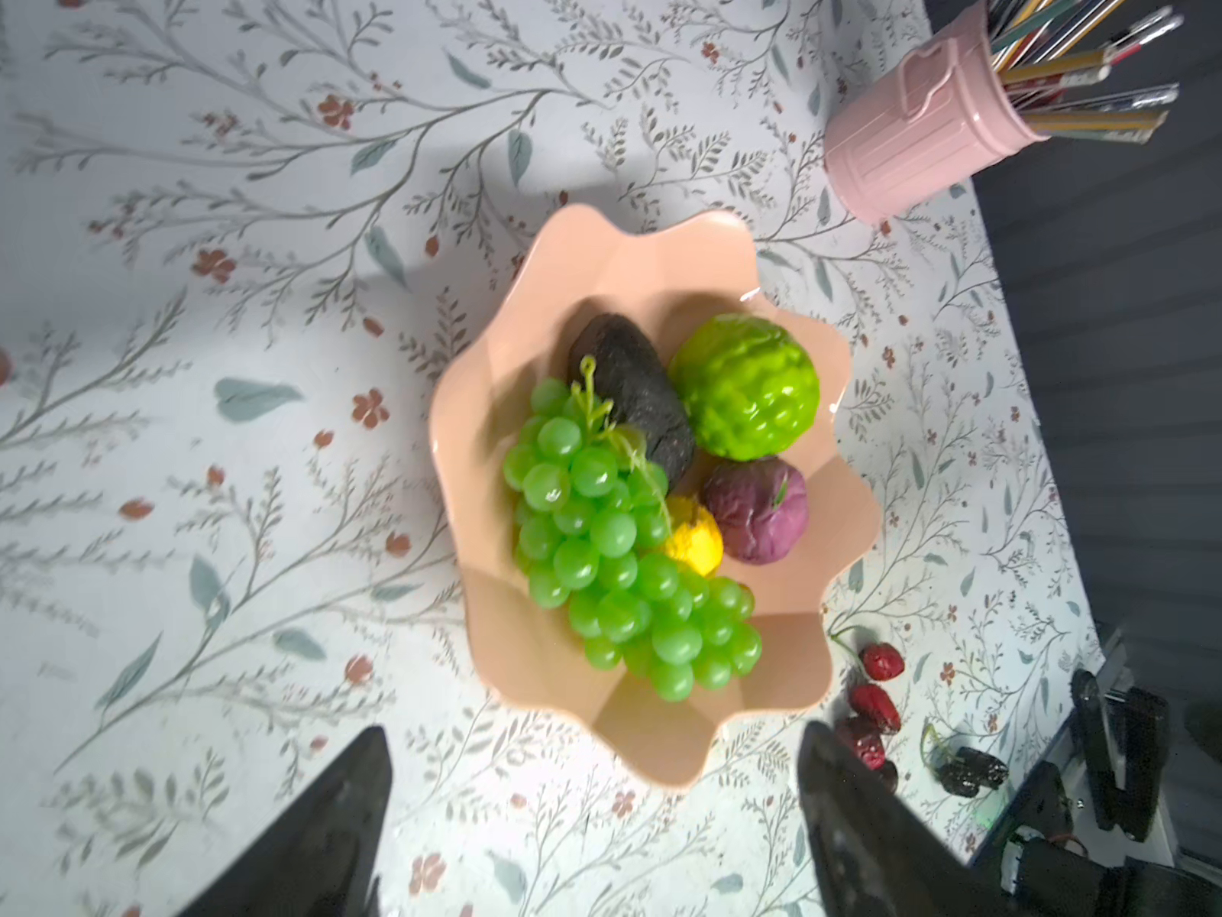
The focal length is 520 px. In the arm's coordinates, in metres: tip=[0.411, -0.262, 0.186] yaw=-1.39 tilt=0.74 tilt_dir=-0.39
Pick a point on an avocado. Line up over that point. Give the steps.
Avocado: pixel (639, 380)
Where the gripper would land: (426, 622)
Gap right in the picture ~ 0.082 m
Gap up in the picture ~ 0.103 m
Picture right, in the arm's axes = (cos(yaw), sin(yaw)) = (cos(-1.39), sin(-1.39)) = (0.180, -0.984)
Picture up, in the arm's axes = (-sin(yaw), cos(yaw)) = (0.984, 0.180)
Move = gap right * picture right + gap up * picture up = 0.082 * (0.180, -0.984) + 0.103 * (0.984, 0.180) = (0.116, -0.062) m
Goal = tip + move = (0.411, -0.262) + (0.116, -0.062) = (0.527, -0.324) m
Distance to move = sqrt(0.116**2 + (-0.062)**2) = 0.132 m
Lined up before the move (within 0.02 m)? 0.132 >= 0.02, so no
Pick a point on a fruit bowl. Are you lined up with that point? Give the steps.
Fruit bowl: pixel (612, 262)
Where the gripper would land: (426, 622)
Gap right in the picture ~ 0.075 m
Gap up in the picture ~ 0.162 m
Picture right, in the arm's axes = (cos(yaw), sin(yaw)) = (cos(-1.39), sin(-1.39)) = (0.180, -0.984)
Picture up, in the arm's axes = (-sin(yaw), cos(yaw)) = (0.984, 0.180)
Move = gap right * picture right + gap up * picture up = 0.075 * (0.180, -0.984) + 0.162 * (0.984, 0.180) = (0.173, -0.045) m
Goal = tip + move = (0.411, -0.262) + (0.173, -0.045) = (0.584, -0.307) m
Distance to move = sqrt(0.173**2 + (-0.045)**2) = 0.179 m
Lined up (within 0.02 m)? 0.179 >= 0.02, so no
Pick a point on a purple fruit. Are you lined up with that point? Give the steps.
Purple fruit: pixel (754, 513)
Where the gripper would land: (426, 622)
Gap right in the picture ~ 0.149 m
Gap up in the picture ~ 0.047 m
Picture right, in the arm's axes = (cos(yaw), sin(yaw)) = (cos(-1.39), sin(-1.39)) = (0.180, -0.984)
Picture up, in the arm's axes = (-sin(yaw), cos(yaw)) = (0.984, 0.180)
Move = gap right * picture right + gap up * picture up = 0.149 * (0.180, -0.984) + 0.047 * (0.984, 0.180) = (0.073, -0.138) m
Goal = tip + move = (0.411, -0.262) + (0.073, -0.138) = (0.484, -0.400) m
Distance to move = sqrt(0.073**2 + (-0.138)**2) = 0.156 m
Lined up (within 0.02 m)? 0.156 >= 0.02, so no
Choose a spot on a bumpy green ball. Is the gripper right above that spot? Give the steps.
Bumpy green ball: pixel (742, 388)
Where the gripper would land: (426, 622)
Gap right in the picture ~ 0.126 m
Gap up in the picture ~ 0.101 m
Picture right, in the arm's axes = (cos(yaw), sin(yaw)) = (cos(-1.39), sin(-1.39)) = (0.180, -0.984)
Picture up, in the arm's axes = (-sin(yaw), cos(yaw)) = (0.984, 0.180)
Move = gap right * picture right + gap up * picture up = 0.126 * (0.180, -0.984) + 0.101 * (0.984, 0.180) = (0.122, -0.106) m
Goal = tip + move = (0.411, -0.262) + (0.122, -0.106) = (0.533, -0.368) m
Distance to move = sqrt(0.122**2 + (-0.106)**2) = 0.162 m
Lined up (within 0.02 m)? 0.162 >= 0.02, so no
